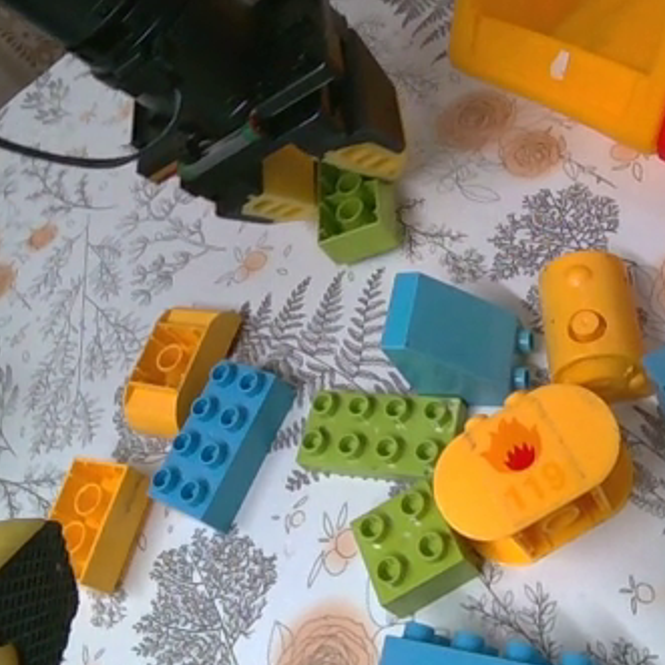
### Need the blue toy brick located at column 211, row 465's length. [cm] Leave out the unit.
6.1

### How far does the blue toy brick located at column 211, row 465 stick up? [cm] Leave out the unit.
2.3

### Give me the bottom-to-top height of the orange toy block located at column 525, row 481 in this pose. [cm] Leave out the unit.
3.2

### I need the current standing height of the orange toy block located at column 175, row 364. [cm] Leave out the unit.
2.3

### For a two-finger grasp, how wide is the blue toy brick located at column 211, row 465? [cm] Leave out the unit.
3.6

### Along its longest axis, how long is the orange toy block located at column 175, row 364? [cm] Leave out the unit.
5.9

